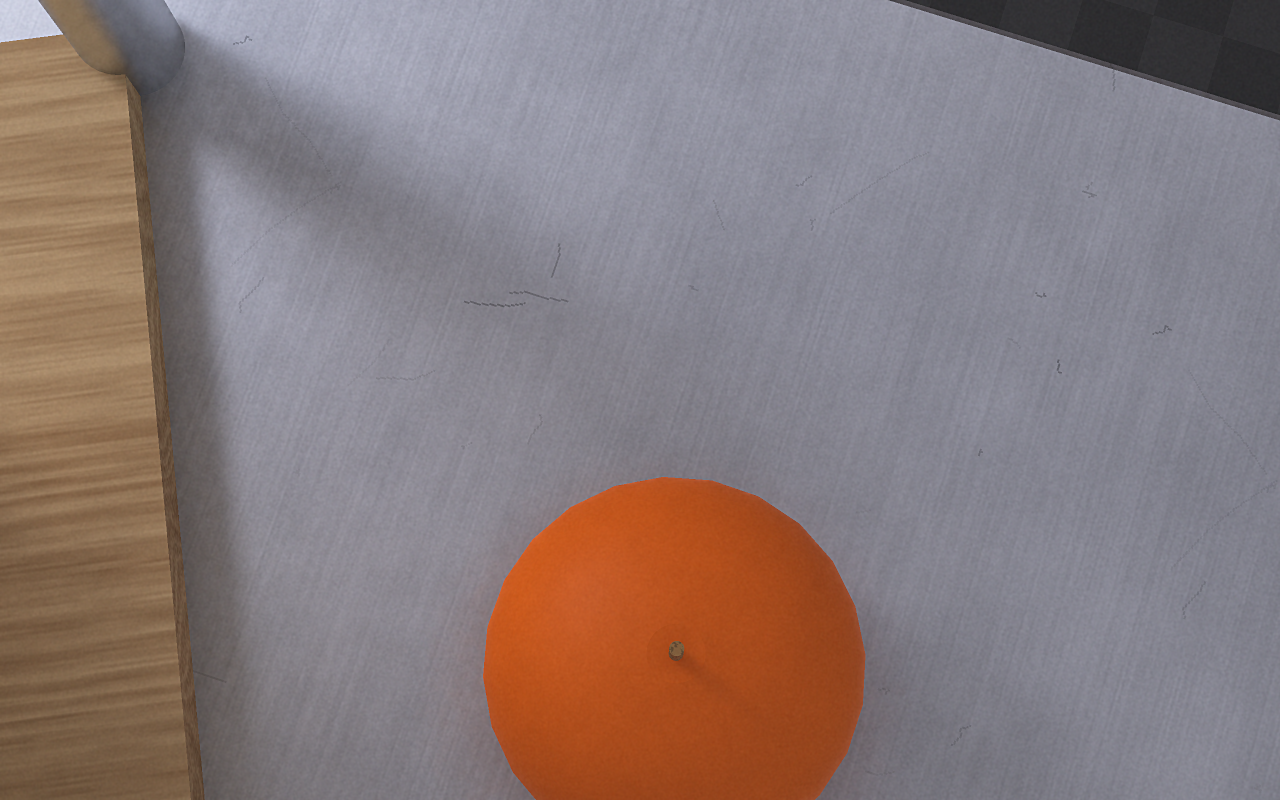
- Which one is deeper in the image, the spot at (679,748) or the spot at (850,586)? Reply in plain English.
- The spot at (850,586) is further away.
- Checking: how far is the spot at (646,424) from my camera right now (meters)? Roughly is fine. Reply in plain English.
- 0.43 m, roughly.
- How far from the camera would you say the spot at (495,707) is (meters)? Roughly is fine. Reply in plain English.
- Maybe 0.38 m.
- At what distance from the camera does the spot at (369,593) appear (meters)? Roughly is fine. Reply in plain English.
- The depth is 0.43 m.
